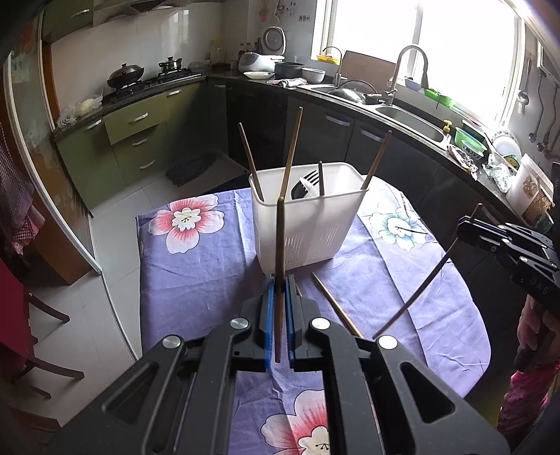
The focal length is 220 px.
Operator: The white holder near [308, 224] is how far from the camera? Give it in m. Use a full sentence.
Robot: The z-distance from the camera to the white holder near [308, 224] is 0.266 metres.
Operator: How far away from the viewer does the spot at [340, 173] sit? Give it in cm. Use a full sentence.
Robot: The spot at [340, 173] is at a depth of 29.2 centimetres.
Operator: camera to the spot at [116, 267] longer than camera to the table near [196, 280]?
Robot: yep
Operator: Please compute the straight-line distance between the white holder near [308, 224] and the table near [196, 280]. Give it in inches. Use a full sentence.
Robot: The estimated distance from the table near [196, 280] to the white holder near [308, 224] is 7.9 inches.
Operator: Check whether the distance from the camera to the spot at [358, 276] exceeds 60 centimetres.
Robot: nope
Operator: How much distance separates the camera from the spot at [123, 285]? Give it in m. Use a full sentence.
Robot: The camera is separated from the spot at [123, 285] by 1.009 metres.
